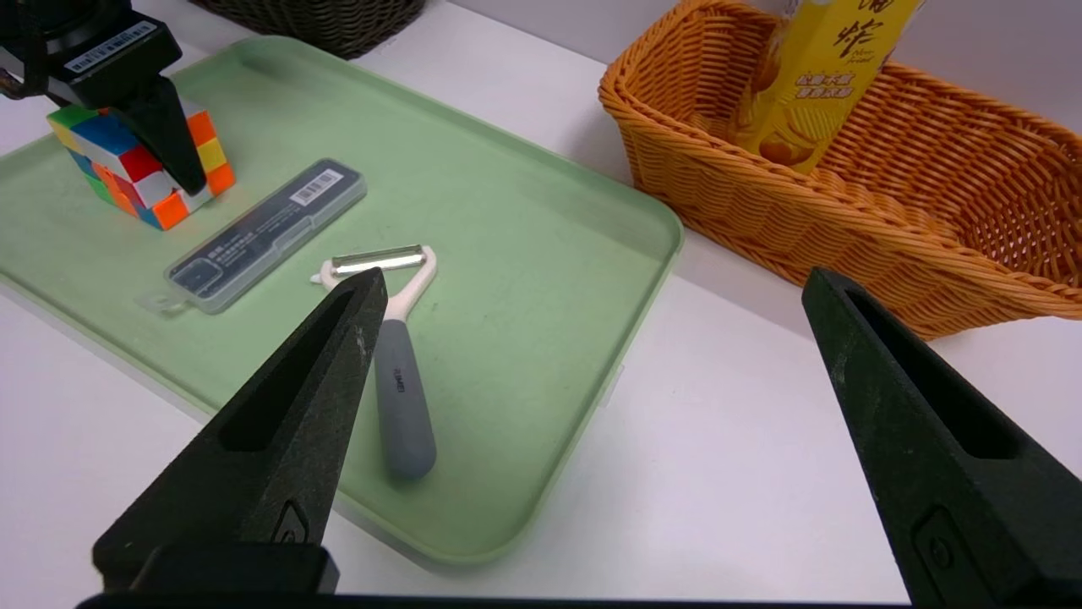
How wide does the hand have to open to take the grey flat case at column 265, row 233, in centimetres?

3.7 cm

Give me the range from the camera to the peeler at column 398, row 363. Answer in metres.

0.267 m

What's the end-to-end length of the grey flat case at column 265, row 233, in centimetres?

12.4 cm

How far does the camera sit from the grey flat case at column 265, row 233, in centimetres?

31.2 cm

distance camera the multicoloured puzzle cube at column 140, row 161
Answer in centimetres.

28.9 cm

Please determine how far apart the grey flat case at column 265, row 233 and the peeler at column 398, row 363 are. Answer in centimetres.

12.1 cm

